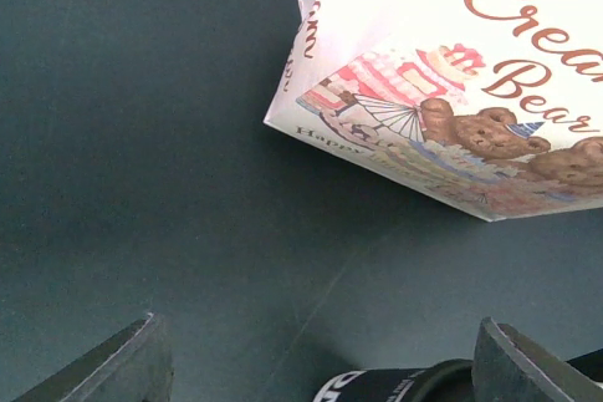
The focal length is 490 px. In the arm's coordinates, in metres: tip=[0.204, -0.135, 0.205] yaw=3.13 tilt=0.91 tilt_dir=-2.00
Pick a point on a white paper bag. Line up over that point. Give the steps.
White paper bag: pixel (502, 47)
Going straight down, the gripper lands at: (157, 354)
Error right in the picture ≈ 0.084 m
Error up in the picture ≈ 0.108 m
Picture right, in the arm's axes = (cos(yaw), sin(yaw)) = (cos(3.13), sin(3.13)) = (-1.000, 0.012)
Picture up, in the arm's axes = (-sin(yaw), cos(yaw)) = (-0.012, -1.000)
Move = error right · picture right + error up · picture up = 0.084 · (-1.000, 0.012) + 0.108 · (-0.012, -1.000) = (-0.085, -0.107) m
New position = tip + move = (0.204, -0.135) + (-0.085, -0.107) = (0.119, -0.242) m
Distance to move = √((-0.085)² + (-0.107)²) = 0.137 m
Lined up to begin with (within 0.02 m)? 0.137 ≥ 0.02, so no
